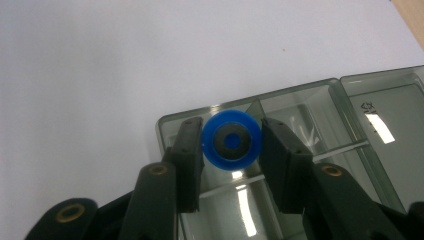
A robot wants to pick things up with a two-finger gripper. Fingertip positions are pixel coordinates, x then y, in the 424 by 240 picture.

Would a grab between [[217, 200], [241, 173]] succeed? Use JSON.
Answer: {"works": false, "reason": "slips"}

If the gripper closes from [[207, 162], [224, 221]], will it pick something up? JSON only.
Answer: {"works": true}

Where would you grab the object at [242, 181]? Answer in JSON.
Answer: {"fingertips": [[224, 169], [235, 204]]}

